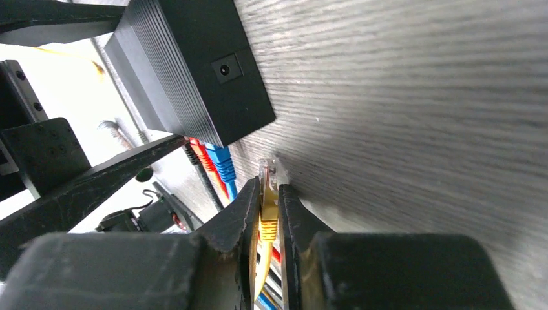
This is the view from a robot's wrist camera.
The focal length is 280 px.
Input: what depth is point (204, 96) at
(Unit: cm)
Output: Close to 10.9 cm.
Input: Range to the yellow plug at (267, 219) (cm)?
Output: About 13.7 cm.
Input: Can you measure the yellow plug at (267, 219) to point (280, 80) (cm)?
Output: They're about 6.7 cm apart.
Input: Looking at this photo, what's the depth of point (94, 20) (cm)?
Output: It's 14.8 cm away.
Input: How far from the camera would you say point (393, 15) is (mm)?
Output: Roughly 64 mm from the viewpoint.
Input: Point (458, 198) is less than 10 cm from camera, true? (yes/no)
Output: Yes
